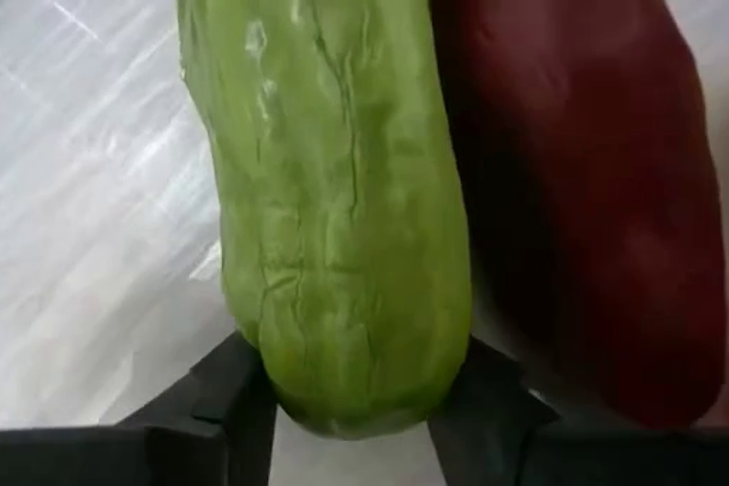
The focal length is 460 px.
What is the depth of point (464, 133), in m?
0.09
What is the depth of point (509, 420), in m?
0.06
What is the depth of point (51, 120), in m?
0.12
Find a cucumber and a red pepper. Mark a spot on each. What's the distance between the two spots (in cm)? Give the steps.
Cucumber: at (312, 82), depth ≈ 6.8 cm
Red pepper: at (571, 79), depth ≈ 7.9 cm
Offset across the image ≈ 4.5 cm
Depth offset = 7.9 - 6.8 = 1.1 cm
Straight-line distance = √(offset across the image² + depth offset²) = √(4.5² + 1.1²) = 4.6 cm
